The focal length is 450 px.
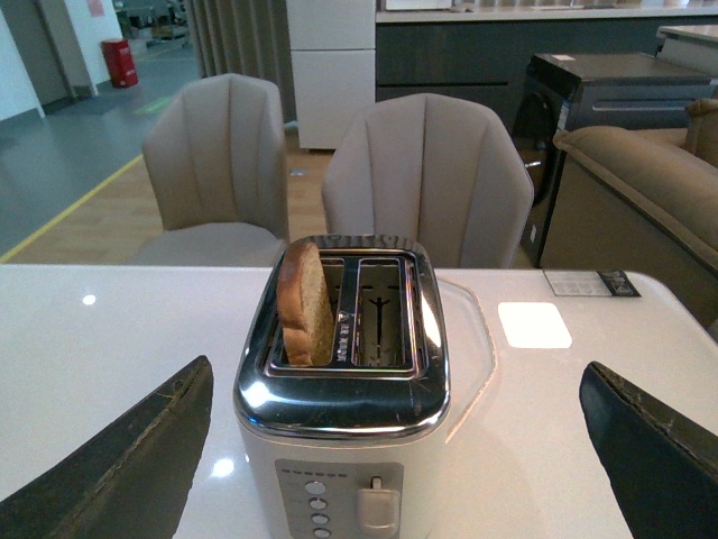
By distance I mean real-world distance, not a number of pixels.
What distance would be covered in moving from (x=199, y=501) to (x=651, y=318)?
654mm

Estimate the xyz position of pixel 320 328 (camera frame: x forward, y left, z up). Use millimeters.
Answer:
(371, 32, -44)

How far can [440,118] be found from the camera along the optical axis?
110.5cm

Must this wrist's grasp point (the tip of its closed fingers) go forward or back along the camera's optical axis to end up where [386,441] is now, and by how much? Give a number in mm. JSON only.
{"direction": "forward", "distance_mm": 174}

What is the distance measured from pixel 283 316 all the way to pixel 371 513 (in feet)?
0.49

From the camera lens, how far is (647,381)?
558 mm

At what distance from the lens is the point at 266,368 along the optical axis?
31.5 centimetres

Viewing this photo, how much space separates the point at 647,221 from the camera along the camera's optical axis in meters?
1.28

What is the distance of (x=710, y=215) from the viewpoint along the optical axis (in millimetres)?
1062

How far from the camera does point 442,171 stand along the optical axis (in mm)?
1126

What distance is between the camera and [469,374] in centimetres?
56.3

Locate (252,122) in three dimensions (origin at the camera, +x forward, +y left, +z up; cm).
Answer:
(134.1, 32.0, 45.7)

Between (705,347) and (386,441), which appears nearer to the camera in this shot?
(386,441)

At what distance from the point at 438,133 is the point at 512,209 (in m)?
0.26

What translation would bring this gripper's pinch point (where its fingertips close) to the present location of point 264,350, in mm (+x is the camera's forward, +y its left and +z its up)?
(230, 78, -34)

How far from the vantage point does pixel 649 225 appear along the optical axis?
127.1 cm

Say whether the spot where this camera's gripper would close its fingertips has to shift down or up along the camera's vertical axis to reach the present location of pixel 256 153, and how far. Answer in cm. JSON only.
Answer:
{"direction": "up", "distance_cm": 39.7}

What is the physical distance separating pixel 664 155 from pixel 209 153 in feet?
4.55

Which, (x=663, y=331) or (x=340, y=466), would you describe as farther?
(x=663, y=331)

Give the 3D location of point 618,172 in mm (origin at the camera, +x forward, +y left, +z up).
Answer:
(1404, -822, 324)

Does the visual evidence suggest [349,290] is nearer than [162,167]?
Yes

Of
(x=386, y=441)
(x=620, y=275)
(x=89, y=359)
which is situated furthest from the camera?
(x=620, y=275)

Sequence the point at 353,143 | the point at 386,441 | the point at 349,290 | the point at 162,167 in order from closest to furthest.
the point at 386,441 < the point at 349,290 < the point at 353,143 < the point at 162,167

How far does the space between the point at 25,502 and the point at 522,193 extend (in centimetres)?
108.2

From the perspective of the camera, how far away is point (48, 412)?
52.4 centimetres

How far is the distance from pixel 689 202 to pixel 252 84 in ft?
4.07

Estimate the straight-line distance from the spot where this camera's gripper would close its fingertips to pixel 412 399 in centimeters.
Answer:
19.9
